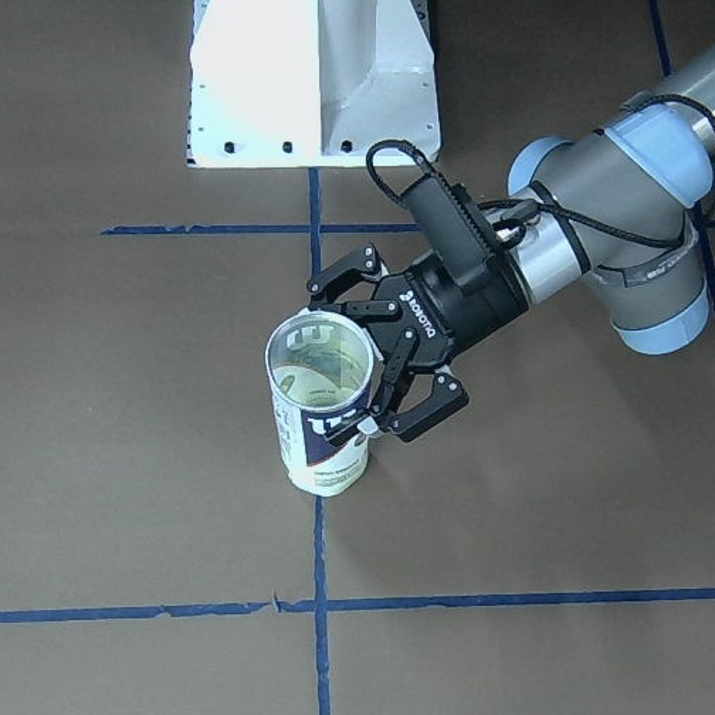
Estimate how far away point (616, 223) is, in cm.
67.1
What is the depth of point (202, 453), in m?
0.886
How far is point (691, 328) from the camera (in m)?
0.778
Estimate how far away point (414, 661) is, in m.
0.816
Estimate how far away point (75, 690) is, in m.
0.797
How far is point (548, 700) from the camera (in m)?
0.810
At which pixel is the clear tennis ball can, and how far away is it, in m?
(317, 358), 0.752 m
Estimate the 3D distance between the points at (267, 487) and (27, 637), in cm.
23.7
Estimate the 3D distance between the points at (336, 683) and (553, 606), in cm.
19.7
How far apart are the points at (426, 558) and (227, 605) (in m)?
0.175
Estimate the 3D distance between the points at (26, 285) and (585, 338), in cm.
54.8
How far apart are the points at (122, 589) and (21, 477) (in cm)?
14.3
